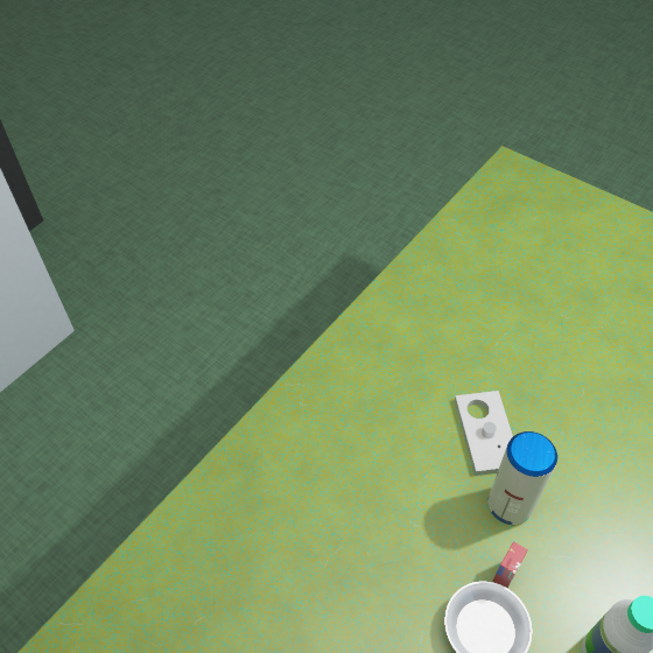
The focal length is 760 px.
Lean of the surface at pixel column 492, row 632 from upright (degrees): 90 deg
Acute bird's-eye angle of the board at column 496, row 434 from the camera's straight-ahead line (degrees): 7 deg
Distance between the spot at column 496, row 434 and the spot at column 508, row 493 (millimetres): 126 millimeters
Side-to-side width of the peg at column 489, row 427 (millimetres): 16 millimeters
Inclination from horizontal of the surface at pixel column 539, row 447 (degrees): 0 deg
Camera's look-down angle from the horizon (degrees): 53 deg
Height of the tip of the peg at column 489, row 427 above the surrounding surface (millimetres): 14 millimeters
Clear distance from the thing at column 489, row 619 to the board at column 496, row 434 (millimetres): 138 millimeters
